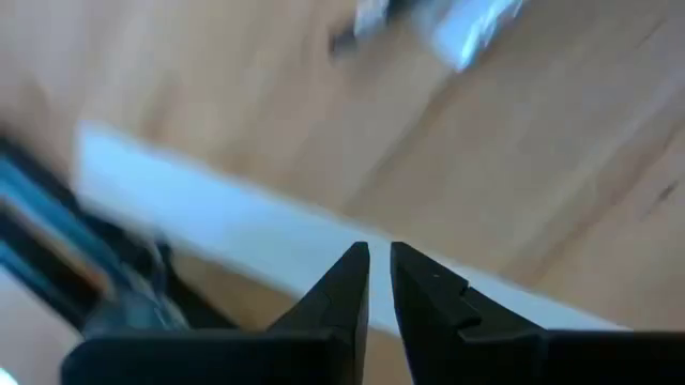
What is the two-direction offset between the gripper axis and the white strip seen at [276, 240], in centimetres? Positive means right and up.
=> (-5.3, -4.4)
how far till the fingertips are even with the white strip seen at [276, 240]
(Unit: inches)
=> 3.8
